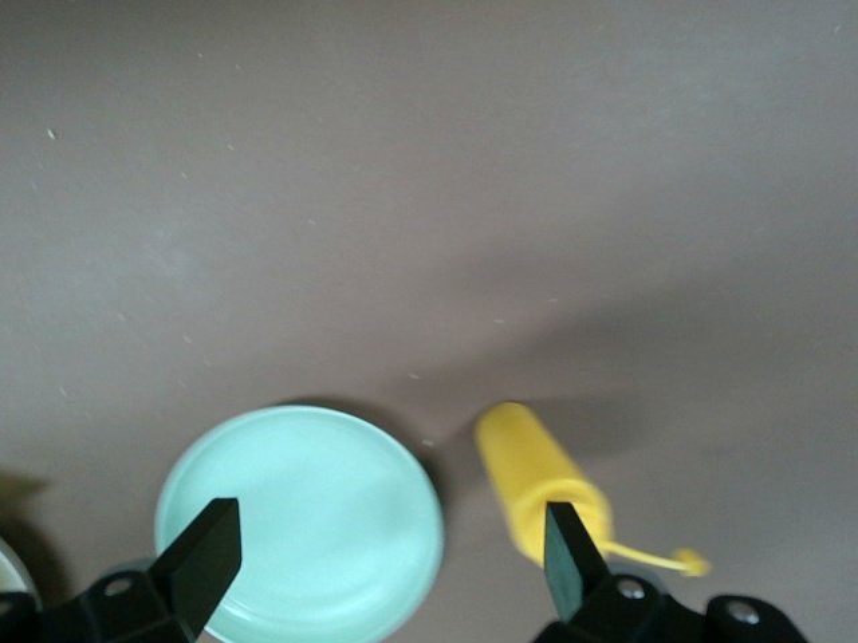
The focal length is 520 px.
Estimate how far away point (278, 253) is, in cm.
36.3
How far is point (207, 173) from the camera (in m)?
0.350
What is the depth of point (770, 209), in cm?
38.4
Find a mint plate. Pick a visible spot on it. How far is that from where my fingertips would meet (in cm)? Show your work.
Where the fingertips would meet: at (398, 512), depth ≈ 16.4 cm
Mint plate: at (302, 524), depth ≈ 38.8 cm
Forward = object depth − fingertip depth = 38.8 − 16.4 = 22.4 cm
Right of the fingertips ≈ -8.7 cm
Down from the fingertips ≈ 9.1 cm
Distance = √(forward² + right² + down²) = √(22.4² + (-8.7)² + 9.1²) = 25.7 cm
